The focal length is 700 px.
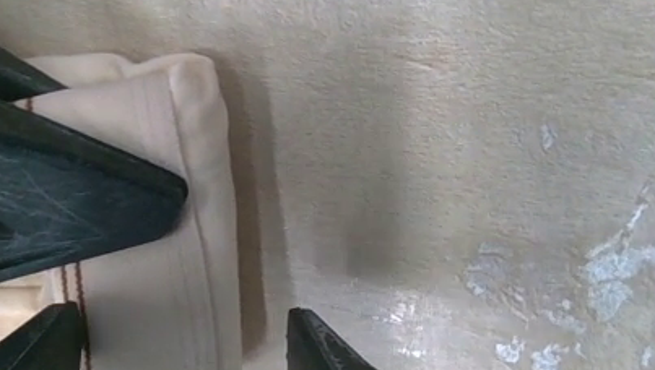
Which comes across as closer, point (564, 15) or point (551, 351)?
point (564, 15)

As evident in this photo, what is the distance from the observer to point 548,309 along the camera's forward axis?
0.159 meters

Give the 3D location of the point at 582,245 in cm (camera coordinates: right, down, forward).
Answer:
(5.1, 1.3, 15.3)

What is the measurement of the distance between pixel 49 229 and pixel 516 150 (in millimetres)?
96

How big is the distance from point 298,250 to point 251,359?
0.035m

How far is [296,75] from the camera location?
6.00 inches

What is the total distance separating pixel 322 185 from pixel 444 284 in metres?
0.035

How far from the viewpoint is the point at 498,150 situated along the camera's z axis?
15.0 cm

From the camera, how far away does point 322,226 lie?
0.535ft

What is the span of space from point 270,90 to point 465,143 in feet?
0.140

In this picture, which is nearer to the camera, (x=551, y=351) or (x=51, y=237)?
(x=51, y=237)

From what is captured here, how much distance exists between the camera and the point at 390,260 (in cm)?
16.2

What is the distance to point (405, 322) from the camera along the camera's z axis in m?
0.167

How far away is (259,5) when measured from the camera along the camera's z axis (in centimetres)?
14.9

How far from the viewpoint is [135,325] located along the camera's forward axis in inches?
5.84

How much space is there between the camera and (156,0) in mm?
153

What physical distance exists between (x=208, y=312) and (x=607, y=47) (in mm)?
94

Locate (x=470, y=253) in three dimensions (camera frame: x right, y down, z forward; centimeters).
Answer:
(3.0, 1.5, 15.8)

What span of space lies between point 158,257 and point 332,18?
62 millimetres

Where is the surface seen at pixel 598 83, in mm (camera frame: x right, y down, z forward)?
(50, -19, 142)
